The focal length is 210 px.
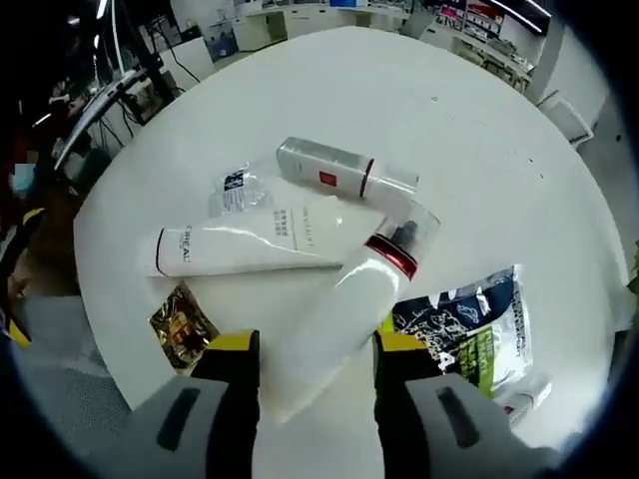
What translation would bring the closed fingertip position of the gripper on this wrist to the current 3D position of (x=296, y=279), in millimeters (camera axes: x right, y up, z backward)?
(-27, 25, -26)

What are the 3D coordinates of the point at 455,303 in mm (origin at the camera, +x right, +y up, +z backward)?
(107, -51, -132)

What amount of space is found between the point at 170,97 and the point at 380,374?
737mm

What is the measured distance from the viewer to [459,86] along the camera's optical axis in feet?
0.91

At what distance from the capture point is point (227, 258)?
0.14 m

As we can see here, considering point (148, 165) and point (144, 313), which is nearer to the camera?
point (144, 313)

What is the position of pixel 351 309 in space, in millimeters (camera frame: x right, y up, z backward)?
(18, -37, -103)

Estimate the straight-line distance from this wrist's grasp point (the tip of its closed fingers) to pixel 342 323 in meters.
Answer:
0.03

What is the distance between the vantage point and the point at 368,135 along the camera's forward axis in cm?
20.8

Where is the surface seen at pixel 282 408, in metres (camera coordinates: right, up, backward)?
(-0.020, -0.093, -0.086)

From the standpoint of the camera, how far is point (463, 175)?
0.597ft

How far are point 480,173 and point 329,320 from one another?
0.23 m

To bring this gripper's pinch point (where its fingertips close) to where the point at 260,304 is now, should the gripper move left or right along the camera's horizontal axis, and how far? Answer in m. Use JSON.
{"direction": "left", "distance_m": 0.054}

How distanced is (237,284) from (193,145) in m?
0.21

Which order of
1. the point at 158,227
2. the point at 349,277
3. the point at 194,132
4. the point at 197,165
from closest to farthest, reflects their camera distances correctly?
1. the point at 349,277
2. the point at 158,227
3. the point at 197,165
4. the point at 194,132

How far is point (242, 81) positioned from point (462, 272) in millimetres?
450

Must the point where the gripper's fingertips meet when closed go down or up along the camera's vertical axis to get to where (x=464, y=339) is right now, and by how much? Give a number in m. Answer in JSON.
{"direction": "down", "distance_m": 0.023}

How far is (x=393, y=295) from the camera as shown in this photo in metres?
0.11

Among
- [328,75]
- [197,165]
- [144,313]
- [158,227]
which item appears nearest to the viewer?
[144,313]

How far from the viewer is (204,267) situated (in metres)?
0.14

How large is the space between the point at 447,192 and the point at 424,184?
2.6 cm

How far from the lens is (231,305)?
0.15 metres

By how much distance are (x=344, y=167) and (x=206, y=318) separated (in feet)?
0.54

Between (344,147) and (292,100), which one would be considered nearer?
(344,147)

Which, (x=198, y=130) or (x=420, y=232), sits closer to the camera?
(x=420, y=232)

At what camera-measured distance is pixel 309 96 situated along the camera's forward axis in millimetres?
249

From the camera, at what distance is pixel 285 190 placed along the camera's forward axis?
0.18 meters
